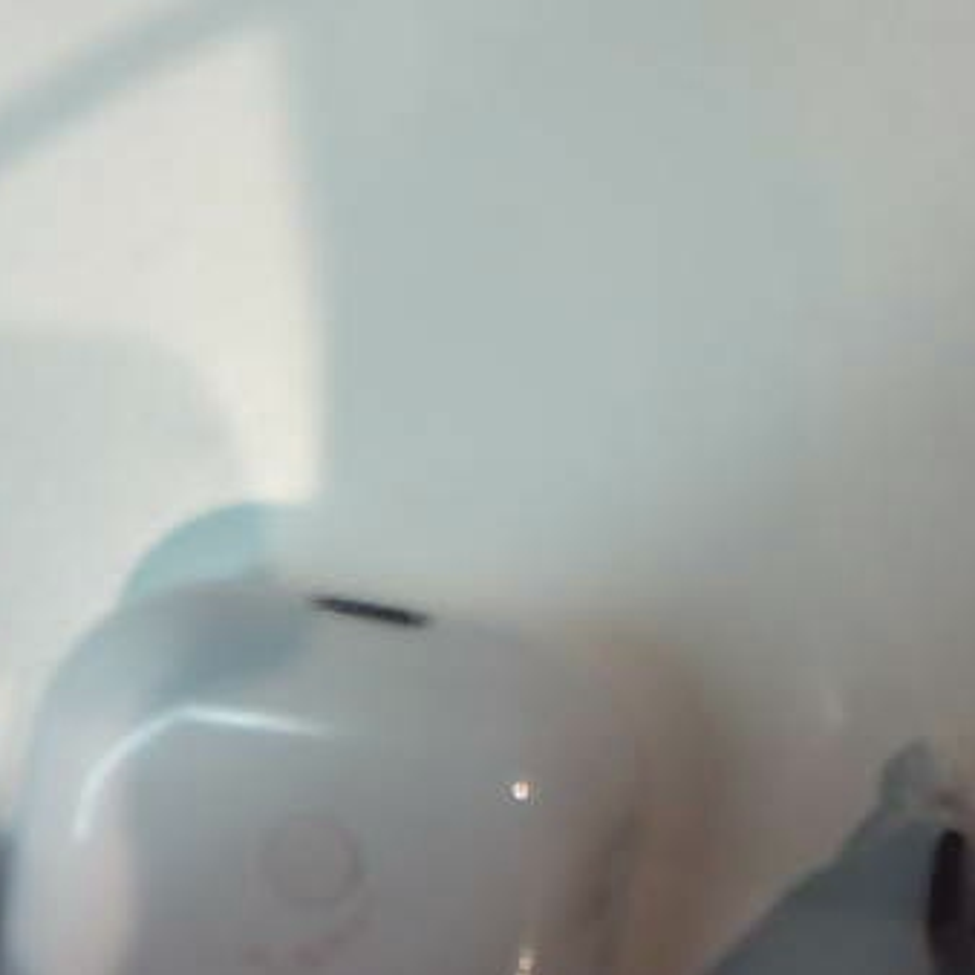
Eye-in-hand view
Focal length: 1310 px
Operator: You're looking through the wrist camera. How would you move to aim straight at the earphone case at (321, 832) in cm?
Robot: left: 0.5; up: 1.3
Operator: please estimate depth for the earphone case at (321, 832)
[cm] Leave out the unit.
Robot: 8.4
